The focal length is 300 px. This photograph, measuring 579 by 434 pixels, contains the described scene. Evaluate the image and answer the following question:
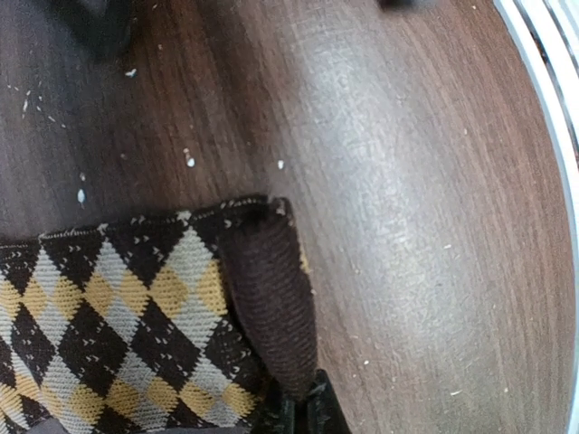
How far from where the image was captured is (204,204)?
9.0 cm

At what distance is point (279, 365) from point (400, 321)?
0.047 m

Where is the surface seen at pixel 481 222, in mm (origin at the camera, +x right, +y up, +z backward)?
(68, 1, -99)

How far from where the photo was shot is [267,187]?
91 mm

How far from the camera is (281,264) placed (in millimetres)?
69

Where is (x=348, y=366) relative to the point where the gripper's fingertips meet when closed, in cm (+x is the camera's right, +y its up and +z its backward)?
(1.7, 0.4, -0.5)

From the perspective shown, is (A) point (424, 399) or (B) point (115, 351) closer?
(B) point (115, 351)

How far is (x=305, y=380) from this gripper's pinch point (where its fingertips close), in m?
0.021

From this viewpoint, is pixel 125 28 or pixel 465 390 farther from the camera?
pixel 465 390

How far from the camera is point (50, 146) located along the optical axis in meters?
0.083

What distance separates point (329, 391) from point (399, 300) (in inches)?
1.53

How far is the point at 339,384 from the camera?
9.8 centimetres

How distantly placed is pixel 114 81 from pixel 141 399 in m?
0.109

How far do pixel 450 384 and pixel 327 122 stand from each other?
112 mm

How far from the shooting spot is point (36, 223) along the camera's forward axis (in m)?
0.084

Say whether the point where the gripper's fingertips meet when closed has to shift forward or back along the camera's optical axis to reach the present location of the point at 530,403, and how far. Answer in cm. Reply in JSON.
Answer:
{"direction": "forward", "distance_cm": 1.8}

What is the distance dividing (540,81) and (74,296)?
0.207 meters

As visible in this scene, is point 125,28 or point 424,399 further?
point 424,399

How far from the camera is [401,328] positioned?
99mm

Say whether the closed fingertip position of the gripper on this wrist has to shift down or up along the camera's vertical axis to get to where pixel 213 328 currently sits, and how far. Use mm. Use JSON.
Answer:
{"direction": "up", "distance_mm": 23}

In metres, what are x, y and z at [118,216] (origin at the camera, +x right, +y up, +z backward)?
(-0.058, 0.003, -0.087)

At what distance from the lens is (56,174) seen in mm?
84

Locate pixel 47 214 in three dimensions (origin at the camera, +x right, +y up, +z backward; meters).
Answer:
(-0.090, 0.004, -0.084)

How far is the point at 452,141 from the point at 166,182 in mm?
98

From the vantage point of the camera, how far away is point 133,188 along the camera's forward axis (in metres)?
0.087
